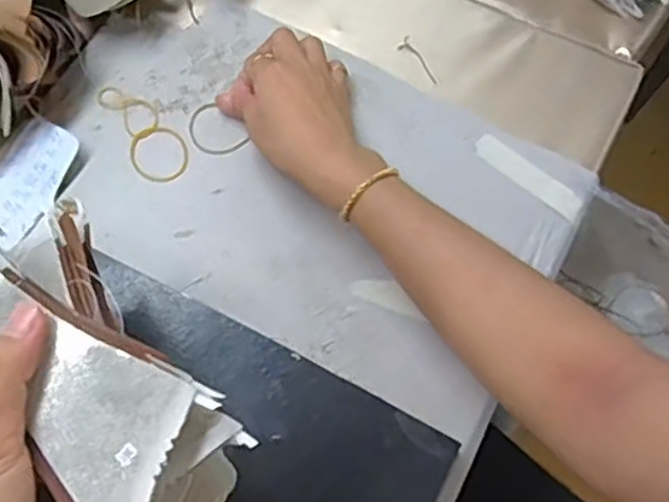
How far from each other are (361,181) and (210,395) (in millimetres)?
206

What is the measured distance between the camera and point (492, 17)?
58.3cm

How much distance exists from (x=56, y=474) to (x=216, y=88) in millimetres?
348

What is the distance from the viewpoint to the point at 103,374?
286 millimetres

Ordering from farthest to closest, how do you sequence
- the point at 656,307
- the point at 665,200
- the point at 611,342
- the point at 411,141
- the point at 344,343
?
1. the point at 665,200
2. the point at 656,307
3. the point at 411,141
4. the point at 344,343
5. the point at 611,342

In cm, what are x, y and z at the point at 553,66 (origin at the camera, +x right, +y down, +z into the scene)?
(16.7, -14.2, 57.1)

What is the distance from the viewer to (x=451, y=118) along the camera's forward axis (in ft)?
1.807

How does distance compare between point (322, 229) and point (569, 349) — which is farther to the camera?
point (322, 229)

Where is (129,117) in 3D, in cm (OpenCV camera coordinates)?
(-15.5, -10.1, 54.3)

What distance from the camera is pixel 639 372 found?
0.376m

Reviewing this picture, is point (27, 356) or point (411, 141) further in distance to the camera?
point (411, 141)

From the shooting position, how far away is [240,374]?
1.516 ft

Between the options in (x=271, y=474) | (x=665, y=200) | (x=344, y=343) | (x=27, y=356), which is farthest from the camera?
(x=665, y=200)

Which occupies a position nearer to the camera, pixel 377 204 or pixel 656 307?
pixel 377 204

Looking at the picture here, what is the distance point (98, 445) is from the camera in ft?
0.927

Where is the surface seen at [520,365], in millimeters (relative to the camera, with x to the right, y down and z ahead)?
(101, 62, 417)

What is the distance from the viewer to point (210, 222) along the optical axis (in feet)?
1.703

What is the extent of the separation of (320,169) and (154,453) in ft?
0.770

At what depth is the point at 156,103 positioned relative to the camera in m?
0.548

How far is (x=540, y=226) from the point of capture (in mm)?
527

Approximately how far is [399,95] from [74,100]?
249mm

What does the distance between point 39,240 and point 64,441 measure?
0.351 ft

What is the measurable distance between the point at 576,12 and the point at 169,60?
1.084 feet
